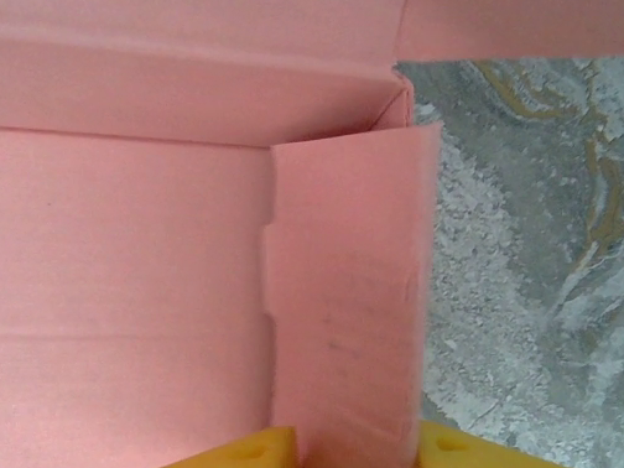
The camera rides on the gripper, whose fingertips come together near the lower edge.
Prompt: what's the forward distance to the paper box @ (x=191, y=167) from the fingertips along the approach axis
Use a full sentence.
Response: Only counting the approach direction, the paper box is forward of the fingertip plane by 29 mm.

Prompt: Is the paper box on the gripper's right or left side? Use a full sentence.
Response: From the hand's current position, the paper box is to the left.

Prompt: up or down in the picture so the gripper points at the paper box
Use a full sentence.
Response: Seen from the hand camera, aiming at the paper box calls for a shift up.

